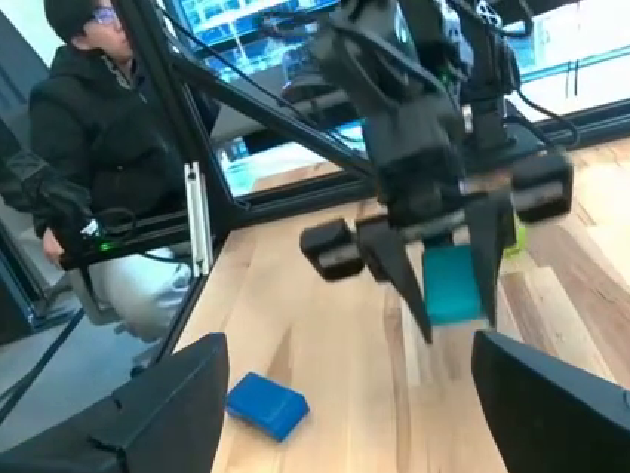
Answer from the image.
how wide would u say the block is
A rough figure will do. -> approx. 33 mm
